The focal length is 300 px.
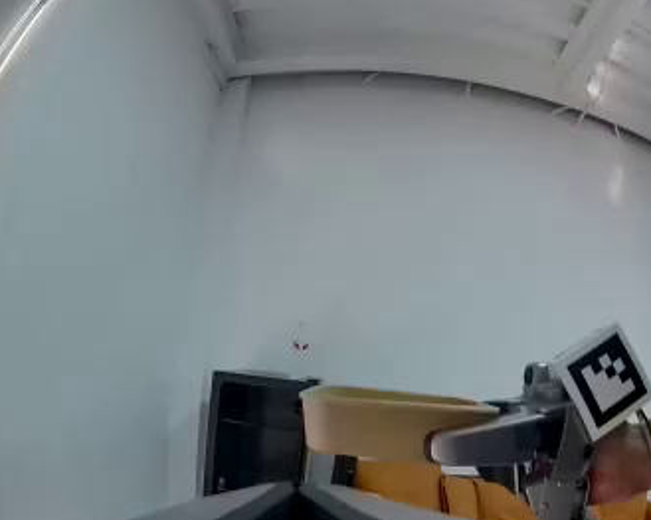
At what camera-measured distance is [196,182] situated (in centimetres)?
146.7

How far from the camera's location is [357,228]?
1.472 m

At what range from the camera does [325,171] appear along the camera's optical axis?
158.1 cm

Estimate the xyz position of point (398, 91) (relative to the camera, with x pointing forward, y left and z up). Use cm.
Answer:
(174.7, -43.8, 100.3)

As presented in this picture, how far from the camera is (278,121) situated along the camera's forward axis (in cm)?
170.7

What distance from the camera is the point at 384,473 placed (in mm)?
979

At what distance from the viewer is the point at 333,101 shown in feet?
5.694

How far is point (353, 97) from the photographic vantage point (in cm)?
174.1

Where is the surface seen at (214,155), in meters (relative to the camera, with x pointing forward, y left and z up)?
(1.605, 0.591, 0.600)

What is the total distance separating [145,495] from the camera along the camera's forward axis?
2.838 feet

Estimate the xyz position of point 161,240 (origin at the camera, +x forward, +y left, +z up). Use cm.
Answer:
(117.0, 68.5, 10.9)

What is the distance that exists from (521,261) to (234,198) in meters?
1.477

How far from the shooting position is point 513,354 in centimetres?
125.9

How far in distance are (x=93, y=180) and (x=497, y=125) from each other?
1979mm

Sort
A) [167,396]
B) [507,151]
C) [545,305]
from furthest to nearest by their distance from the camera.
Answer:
[507,151], [545,305], [167,396]

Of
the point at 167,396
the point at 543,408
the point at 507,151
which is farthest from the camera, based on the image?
the point at 507,151

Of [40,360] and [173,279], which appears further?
[173,279]

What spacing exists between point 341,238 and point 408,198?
0.396m

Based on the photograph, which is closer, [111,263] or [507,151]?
[111,263]

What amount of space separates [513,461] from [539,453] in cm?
2.3

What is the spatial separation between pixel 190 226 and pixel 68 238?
73.4cm

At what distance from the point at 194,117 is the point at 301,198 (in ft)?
2.240
